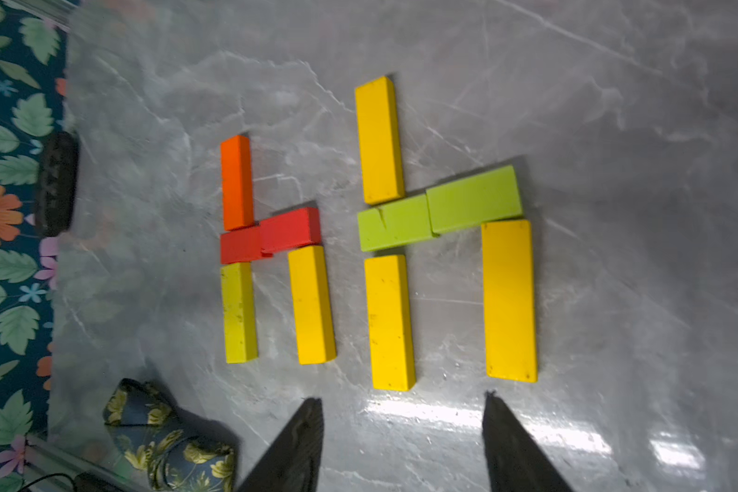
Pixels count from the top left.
**Question:** How far away does the outer yellow bar at (309,285) sit from the point where this was shot? Reply in plain English.
**Answer:** It's roughly 10.4 in from the lens.

**Question:** What 3D move, in the hand's own frame, puts the fingertips on the orange bar at (234,148)? Reply in plain English.
**Answer:** The fingertips need to go 6.4 in to the left, 0.8 in up and 10.2 in forward.

**Question:** whats the distance gripper tips -> the yellow block at (511,349)
Reply in plain English.
**Answer:** Around 4.8 in to the yellow block at (511,349).

**Question:** For the tool to point directly at the green bar at (479,199), does it move up or down in the camera picture? Reply in plain English.
**Answer:** Up from the camera's view.

**Question:** Tell me the sideways distance I'd have to cover to line up with the outer yellow bar at (309,285). Reply in plain English.
**Answer:** 2.8 in to the left, more or less.

**Question:** What side-to-side motion aligns the claw with the green bar at (479,199)? Reply in plain English.
**Answer:** 2.2 in to the right, more or less.

**Question:** how far is the green bar at (479,199) in front of gripper along the direction its pointing
Reply in plain English.
**Answer:** The green bar at (479,199) is 5.1 in ahead.

